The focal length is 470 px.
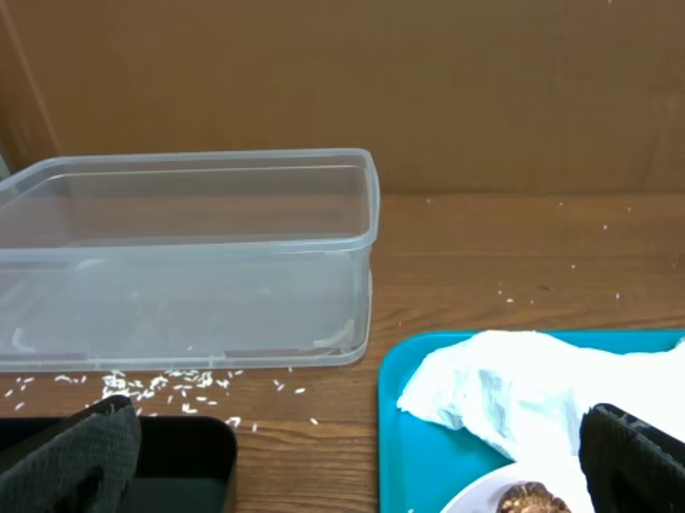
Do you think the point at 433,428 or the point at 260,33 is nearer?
the point at 433,428

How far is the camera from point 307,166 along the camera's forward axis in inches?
17.08

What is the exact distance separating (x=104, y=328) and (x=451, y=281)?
287mm

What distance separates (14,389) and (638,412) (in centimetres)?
39.6

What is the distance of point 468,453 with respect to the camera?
0.267m

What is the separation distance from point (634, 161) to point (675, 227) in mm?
110

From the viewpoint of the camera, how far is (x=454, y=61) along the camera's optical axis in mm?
524

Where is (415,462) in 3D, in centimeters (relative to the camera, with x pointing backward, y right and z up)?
(-26.4, 4.3, -11.9)

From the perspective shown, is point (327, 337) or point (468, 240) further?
point (468, 240)

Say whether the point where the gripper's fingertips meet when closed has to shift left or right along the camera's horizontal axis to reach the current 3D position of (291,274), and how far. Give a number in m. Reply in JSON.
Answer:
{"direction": "left", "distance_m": 0.036}

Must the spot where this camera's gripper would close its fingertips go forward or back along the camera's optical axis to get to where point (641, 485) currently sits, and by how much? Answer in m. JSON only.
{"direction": "back", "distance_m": 0.021}

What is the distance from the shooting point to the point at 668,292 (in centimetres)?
39.2

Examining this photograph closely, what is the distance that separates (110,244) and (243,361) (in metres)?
0.244

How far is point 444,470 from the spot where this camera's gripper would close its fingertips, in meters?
0.193

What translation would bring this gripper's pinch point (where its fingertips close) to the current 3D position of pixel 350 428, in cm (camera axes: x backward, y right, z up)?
(-19.6, 0.2, -7.4)

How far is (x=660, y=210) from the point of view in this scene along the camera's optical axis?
20.97 inches

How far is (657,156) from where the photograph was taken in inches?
21.81

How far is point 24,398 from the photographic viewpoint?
326 millimetres

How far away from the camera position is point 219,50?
21.52 inches

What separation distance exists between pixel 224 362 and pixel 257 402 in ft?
0.149

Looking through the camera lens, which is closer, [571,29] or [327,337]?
[327,337]

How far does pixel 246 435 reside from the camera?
0.291m

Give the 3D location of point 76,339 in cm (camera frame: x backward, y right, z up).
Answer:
(-34.2, -19.2, -6.0)

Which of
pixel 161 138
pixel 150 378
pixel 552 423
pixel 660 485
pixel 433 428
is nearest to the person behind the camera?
pixel 660 485

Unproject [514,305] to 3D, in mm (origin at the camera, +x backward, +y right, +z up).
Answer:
(-391, 148, -42)

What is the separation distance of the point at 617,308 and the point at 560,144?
0.850 feet

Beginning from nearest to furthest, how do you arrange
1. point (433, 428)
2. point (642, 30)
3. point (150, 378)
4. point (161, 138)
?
point (433, 428) → point (150, 378) → point (642, 30) → point (161, 138)
